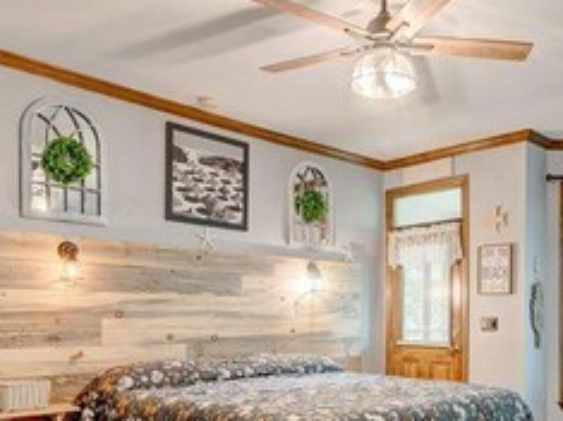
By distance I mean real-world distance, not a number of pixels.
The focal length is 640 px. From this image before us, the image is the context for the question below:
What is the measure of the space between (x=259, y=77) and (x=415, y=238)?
90.3 inches

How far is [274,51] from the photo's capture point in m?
3.78

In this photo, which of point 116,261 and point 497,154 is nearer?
point 116,261

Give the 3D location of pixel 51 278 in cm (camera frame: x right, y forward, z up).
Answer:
(-133, 395, -43)

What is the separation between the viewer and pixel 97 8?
3396 millimetres

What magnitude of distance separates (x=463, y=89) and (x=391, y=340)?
2498 mm

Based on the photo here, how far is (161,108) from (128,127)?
281mm

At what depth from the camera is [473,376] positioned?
16.5 ft

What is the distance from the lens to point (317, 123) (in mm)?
5003

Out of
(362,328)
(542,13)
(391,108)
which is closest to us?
(542,13)

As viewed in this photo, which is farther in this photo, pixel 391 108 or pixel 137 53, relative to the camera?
pixel 391 108

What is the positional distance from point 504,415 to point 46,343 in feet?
8.84

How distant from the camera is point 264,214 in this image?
5.13 meters

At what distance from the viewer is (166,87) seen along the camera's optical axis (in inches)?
172

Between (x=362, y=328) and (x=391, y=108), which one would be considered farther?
(x=362, y=328)

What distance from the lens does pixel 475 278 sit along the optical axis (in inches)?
204

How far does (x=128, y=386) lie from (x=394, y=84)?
7.29 feet

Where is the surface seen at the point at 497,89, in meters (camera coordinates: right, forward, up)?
(1.40, 4.16, 0.75)

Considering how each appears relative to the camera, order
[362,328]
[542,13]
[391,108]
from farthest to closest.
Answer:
[362,328], [391,108], [542,13]

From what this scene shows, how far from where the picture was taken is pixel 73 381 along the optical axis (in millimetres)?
3917

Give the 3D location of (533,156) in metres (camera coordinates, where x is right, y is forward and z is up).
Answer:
(2.03, 5.09, 0.41)

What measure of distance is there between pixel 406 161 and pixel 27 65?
3.18 meters

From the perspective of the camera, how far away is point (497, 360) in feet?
16.1
